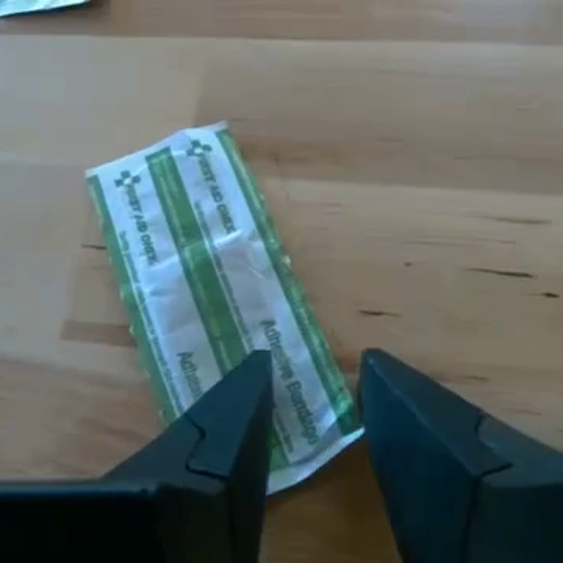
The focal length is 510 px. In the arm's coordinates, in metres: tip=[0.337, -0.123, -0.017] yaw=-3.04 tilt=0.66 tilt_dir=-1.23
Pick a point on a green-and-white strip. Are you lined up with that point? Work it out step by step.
Green-and-white strip: at (219, 297)
Going straight down, the gripper lands at: (323, 367)
Offset right in the picture ≈ -0.023 m
Offset up in the picture ≈ 0.016 m
Picture right, in the arm's axes = (cos(yaw), sin(yaw)) = (cos(-3.04), sin(-3.04)) = (-0.995, -0.101)
Picture up, in the arm's axes = (-sin(yaw), cos(yaw)) = (0.101, -0.995)
Move = offset right · picture right + offset up · picture up = -0.023 · (-0.995, -0.101) + 0.016 · (0.101, -0.995) = (0.025, -0.014) m
Target = tip + move = (0.337, -0.123) + (0.025, -0.014) = (0.362, -0.137) m
Length of the move = √(0.025² + (-0.014)²) = 0.029 m
Lined up (within 0.02 m)? 0.029 ≥ 0.02, so no
